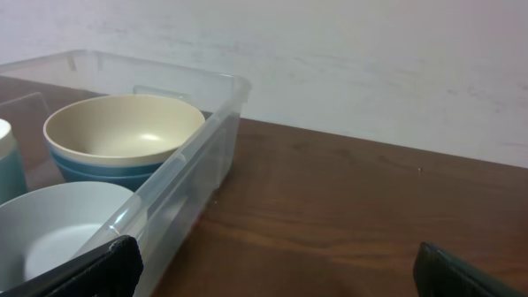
| Euclidean distance to the blue bowl at (80, 167) from fingertips | 9.8 inches |
| distance camera to the white-topped cup | 10.1 inches |
| Euclidean distance to the large bowl at (126, 129) from fingertips | 14.5 inches |
| the white-topped cup left/right from fingers | left 9.4 inches |
